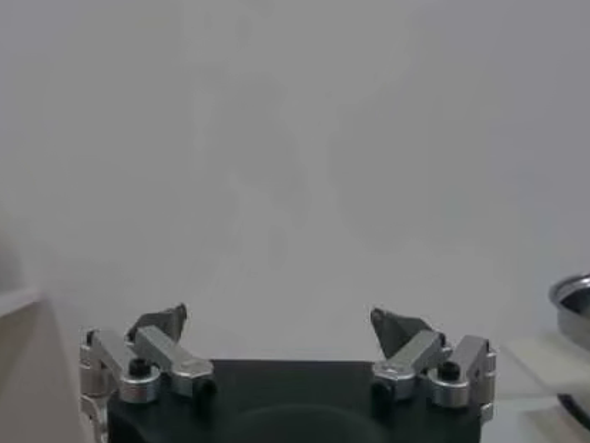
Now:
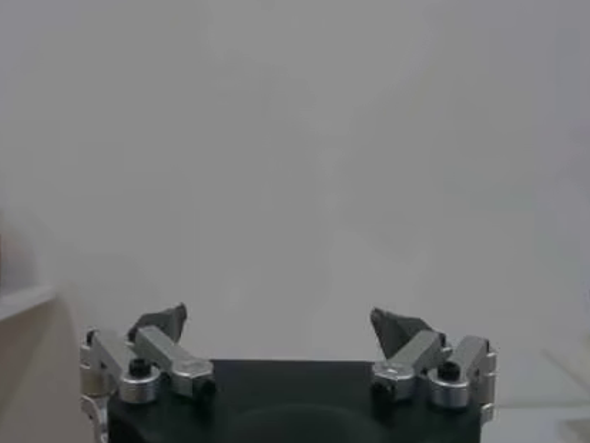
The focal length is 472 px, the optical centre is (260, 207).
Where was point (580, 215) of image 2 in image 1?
[551, 216]
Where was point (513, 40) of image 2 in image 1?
[487, 47]
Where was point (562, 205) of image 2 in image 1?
[533, 206]
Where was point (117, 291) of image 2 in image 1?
[103, 292]
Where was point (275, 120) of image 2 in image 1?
[257, 124]
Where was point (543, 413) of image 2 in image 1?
[515, 406]
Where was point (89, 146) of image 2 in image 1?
[73, 149]
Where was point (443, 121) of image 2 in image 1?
[420, 125]
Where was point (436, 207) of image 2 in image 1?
[413, 208]
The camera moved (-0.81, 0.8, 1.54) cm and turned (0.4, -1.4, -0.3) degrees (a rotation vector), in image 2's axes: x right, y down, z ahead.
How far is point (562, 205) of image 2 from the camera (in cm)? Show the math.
In image 1: (533, 206)
Lens distortion: small
Without the rotation = (533, 206) rotated by (-0.4, 1.4, 0.3) degrees = (549, 211)
Parallax in x = 549 - 562 = -13 px
Pixels from centre = 549 - 260 = 289 px
Depth = (focal length × move right - pixels from centre × move ahead) / parallax = (472 × (-0.81) - 289 × 1.54) / (-13) = (-382.32 - 445.06) / (-13) = -827.38 / (-13) = 63.6 cm
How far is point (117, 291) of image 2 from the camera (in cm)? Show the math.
In image 1: (103, 292)
Lens distortion: small
Without the rotation = (103, 292) rotated by (-0.4, 1.4, 0.3) degrees = (115, 294)
Parallax in y = 294 - 291 = 3 px, too small to triangulate
Depth by eye ≈ 70.6 cm
